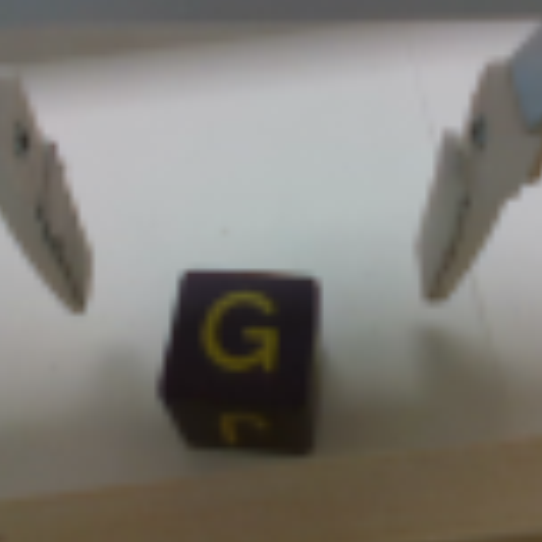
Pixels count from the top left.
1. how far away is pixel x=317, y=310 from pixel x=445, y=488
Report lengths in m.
My estimate is 0.063 m.
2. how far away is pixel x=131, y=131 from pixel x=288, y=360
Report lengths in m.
My estimate is 0.121 m.
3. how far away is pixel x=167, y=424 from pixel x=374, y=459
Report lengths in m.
My estimate is 0.089 m.
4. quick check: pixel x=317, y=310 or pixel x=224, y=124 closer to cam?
Pixel x=317, y=310 is closer to the camera.
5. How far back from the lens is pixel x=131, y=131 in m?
0.256 m or so.
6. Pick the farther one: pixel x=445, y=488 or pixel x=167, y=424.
Pixel x=167, y=424, by depth.
